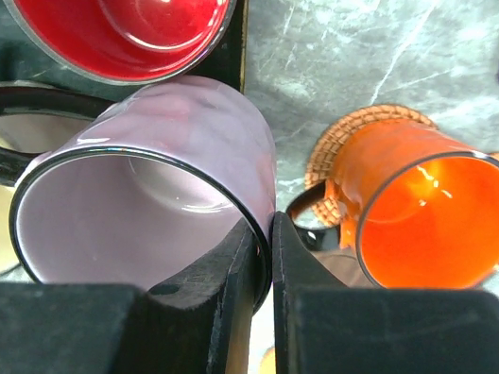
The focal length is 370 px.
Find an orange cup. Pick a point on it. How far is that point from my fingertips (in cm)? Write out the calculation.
Where the fingertips would meet: at (265, 219), depth ≈ 14.9 cm
Orange cup: at (432, 208), depth ≈ 25.6 cm
Ahead = object depth - fingertip depth = 25.6 - 14.9 = 10.7 cm
Right of the fingertips ≈ 11.2 cm
Down from the fingertips ≈ 0.5 cm
Straight-line distance = sqrt(ahead^2 + right^2 + down^2) = sqrt(10.7^2 + 11.2^2 + 0.5^2) = 15.5 cm
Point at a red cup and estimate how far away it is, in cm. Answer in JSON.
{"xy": [121, 15], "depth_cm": 21.3}
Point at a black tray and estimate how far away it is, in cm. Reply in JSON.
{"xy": [3, 53], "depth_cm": 22.3}
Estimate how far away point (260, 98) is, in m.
0.248
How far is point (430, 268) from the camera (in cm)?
21.7
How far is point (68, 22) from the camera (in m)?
0.163
